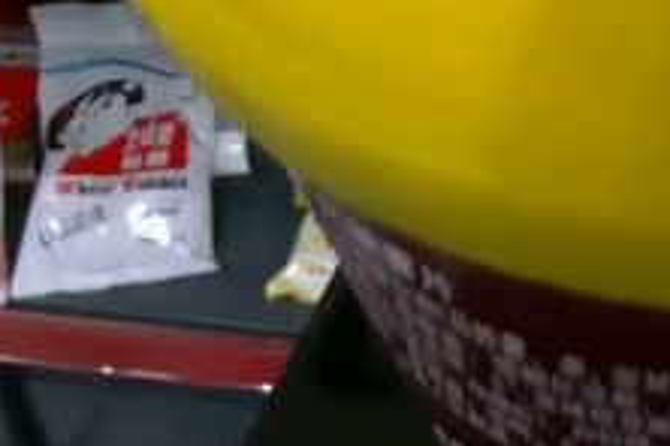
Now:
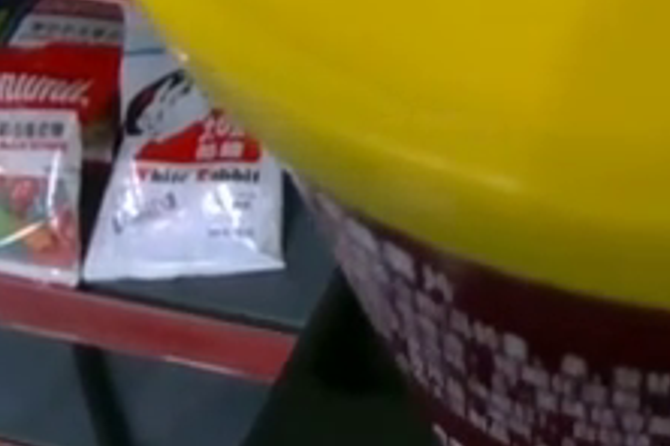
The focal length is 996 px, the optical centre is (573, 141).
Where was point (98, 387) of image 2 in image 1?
[19, 414]
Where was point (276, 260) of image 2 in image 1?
[209, 263]
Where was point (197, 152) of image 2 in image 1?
[122, 163]
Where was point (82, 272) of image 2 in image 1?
[11, 290]
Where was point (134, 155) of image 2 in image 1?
[58, 170]
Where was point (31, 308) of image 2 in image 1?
out of view
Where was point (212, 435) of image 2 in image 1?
out of view
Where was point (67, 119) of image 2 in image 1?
out of view
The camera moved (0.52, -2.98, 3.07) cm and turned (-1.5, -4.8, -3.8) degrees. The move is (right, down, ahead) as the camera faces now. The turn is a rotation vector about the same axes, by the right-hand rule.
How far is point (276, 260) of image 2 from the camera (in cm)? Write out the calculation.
Match in image 1: (209, 263)
Lens distortion: small
Without the rotation = (209, 263) rotated by (1.5, 4.8, 3.8) degrees = (296, 213)
Parallax in y = 213 - 260 = -47 px
Pixels from centre = 213 - 141 = 72 px
Depth = (focal length × move down - pixels from centre × move ahead) / parallax = (996 × (-2.98) - 72 × 3.07) / (-47) = (-2968.08 - 221.04) / (-47) = -3189.12 / (-47) = 67.9 cm
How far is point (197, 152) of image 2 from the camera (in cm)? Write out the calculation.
Match in image 1: (122, 163)
Lens distortion: small
Without the rotation = (122, 163) rotated by (1.5, 4.8, 3.8) degrees = (219, 110)
Parallax in y = 110 - 152 = -42 px
Pixels from centre = 110 - 141 = -31 px
Depth = (focal length × move down - pixels from centre × move ahead) / parallax = (996 × (-2.98) - (-31) × 3.07) / (-42) = (-2968.08 - (-95.17)) / (-42) = -2872.91 / (-42) = 68.4 cm
